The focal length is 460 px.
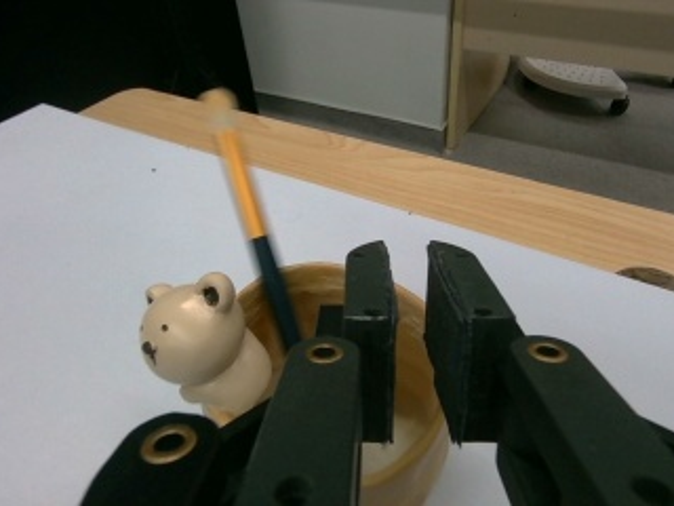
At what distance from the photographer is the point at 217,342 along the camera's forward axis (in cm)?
11.4

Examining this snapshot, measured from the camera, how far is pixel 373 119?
1.508 metres

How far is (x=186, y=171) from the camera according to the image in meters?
0.350

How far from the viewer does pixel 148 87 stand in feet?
4.487

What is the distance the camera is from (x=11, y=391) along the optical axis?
0.225 m

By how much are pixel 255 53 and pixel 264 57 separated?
3.6 centimetres

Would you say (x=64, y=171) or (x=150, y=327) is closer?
(x=150, y=327)

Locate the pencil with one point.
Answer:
[249, 226]

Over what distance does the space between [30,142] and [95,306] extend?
0.778ft

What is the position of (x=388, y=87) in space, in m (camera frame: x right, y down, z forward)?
(0.161, -0.509, 1.400)

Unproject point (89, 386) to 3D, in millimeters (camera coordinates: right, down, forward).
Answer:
(-116, 63, 221)

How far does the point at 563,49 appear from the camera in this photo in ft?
3.660

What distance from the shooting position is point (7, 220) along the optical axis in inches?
12.99

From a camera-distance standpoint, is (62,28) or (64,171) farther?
(62,28)

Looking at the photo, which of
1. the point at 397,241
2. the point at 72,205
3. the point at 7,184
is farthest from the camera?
the point at 7,184

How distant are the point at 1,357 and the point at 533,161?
4.619ft

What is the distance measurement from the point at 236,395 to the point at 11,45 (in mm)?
1271

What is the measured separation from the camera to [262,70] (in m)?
1.641
